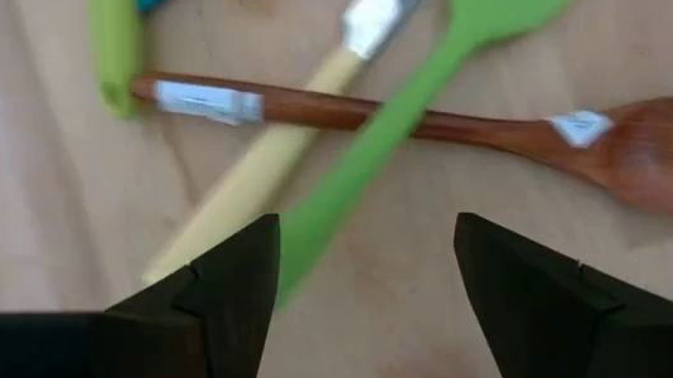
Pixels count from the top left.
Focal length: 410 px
> With a dark bar growing down from the image's top, would the brown wooden spoon at x=451, y=130 stay uncovered longer than the green spatula at x=426, y=69?
Yes.
> After flipping this image so left swaps with right, is the brown wooden spoon at x=451, y=130 on the right or left?
Left.
